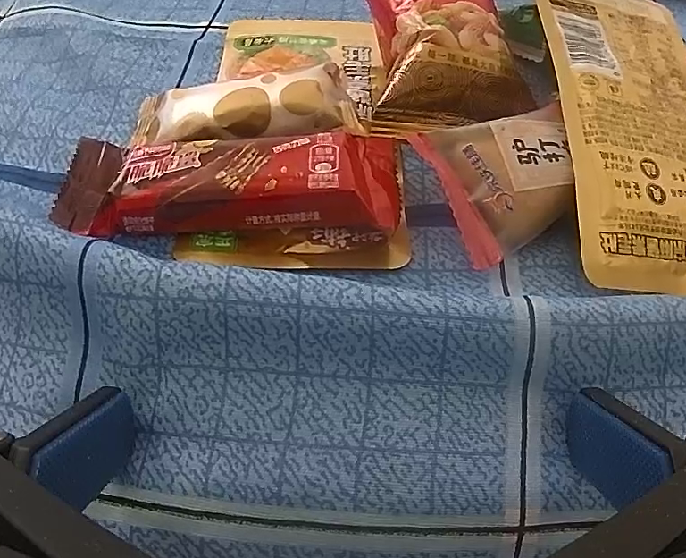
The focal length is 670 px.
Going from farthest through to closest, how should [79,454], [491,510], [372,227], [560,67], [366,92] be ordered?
[366,92], [560,67], [372,227], [491,510], [79,454]

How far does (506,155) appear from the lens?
0.18 metres

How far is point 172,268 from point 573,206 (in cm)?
11.0

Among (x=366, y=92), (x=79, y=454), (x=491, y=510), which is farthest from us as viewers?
(x=366, y=92)

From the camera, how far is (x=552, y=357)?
152 mm

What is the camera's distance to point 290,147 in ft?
0.59

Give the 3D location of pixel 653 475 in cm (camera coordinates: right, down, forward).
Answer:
(5.1, 3.3, 9.8)

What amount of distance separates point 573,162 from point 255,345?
0.10m

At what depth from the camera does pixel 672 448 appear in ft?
0.31

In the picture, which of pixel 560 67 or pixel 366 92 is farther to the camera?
pixel 366 92

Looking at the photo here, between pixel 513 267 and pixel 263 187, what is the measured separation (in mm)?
70

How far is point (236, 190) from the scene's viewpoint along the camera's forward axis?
17.3cm

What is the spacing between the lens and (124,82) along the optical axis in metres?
0.23

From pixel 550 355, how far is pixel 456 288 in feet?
0.11

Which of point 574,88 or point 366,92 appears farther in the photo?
point 366,92

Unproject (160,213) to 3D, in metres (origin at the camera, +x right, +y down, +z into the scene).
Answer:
(-0.049, -0.017, 0.175)

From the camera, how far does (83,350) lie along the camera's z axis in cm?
15.6

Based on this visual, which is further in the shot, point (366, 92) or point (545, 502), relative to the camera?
point (366, 92)

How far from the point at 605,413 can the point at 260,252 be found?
0.326 ft

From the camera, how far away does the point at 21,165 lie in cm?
20.0

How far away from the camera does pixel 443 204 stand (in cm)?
19.1

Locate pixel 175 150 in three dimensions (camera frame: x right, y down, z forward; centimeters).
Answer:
(-4.8, -3.6, 18.5)

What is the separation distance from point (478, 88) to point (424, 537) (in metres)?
0.14
